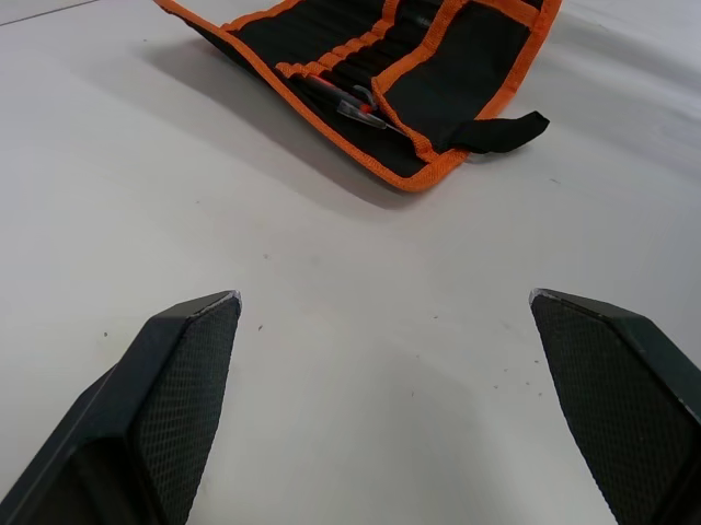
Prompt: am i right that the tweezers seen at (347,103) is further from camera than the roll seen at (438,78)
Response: no

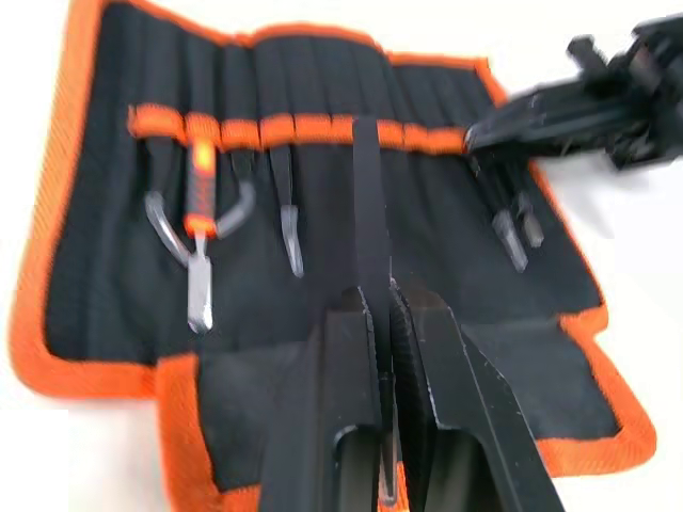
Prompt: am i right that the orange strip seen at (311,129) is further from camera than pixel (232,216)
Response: yes

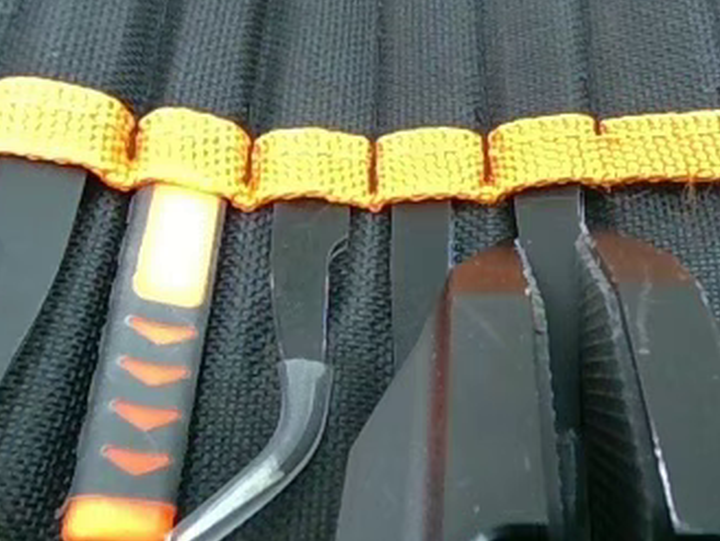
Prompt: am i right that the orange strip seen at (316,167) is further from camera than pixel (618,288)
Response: yes

